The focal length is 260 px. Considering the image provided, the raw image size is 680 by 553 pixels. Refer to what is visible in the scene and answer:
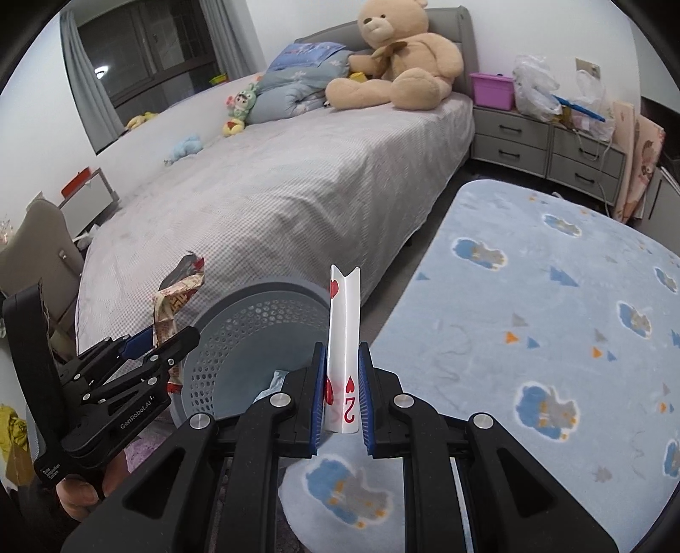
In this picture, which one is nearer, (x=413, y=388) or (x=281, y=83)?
(x=413, y=388)

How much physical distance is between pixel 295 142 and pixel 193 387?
71.9 centimetres

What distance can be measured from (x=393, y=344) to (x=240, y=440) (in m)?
0.246

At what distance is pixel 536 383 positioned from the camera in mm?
206

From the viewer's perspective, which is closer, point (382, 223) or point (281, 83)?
point (382, 223)

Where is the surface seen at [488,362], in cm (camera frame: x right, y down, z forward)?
(15.9, 8.3, 24.0)

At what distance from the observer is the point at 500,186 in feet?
1.506

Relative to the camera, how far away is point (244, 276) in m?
0.442

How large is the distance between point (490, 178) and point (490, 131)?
287 mm

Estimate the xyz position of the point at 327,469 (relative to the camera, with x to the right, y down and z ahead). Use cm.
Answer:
(-1.3, 17.5, 20.3)

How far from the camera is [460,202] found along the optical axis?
44.3cm

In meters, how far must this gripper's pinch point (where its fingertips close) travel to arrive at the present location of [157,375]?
0.120

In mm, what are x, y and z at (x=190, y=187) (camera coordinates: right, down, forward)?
(-481, -313, 695)

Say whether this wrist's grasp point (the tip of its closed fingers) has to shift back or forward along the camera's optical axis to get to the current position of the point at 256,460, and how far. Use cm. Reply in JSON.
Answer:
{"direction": "back", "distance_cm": 8.1}

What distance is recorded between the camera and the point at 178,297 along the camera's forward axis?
0.173 m

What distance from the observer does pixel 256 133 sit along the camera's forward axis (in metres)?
1.096

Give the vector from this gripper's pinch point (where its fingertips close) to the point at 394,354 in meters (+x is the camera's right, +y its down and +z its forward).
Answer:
(0.058, 0.040, 0.147)

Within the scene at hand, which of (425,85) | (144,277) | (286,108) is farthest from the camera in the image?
(286,108)

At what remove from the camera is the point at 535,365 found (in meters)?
0.219

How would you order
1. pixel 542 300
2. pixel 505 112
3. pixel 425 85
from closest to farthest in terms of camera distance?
pixel 542 300 < pixel 425 85 < pixel 505 112

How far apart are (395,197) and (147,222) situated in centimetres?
74.3

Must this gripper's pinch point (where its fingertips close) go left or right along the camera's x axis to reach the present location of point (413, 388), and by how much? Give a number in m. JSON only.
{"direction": "right", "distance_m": 0.073}

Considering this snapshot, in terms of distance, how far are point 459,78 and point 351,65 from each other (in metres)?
0.658

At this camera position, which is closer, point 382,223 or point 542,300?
point 542,300

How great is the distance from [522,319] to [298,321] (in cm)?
33.0

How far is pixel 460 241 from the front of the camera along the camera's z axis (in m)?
0.372

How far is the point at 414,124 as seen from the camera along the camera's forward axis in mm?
726
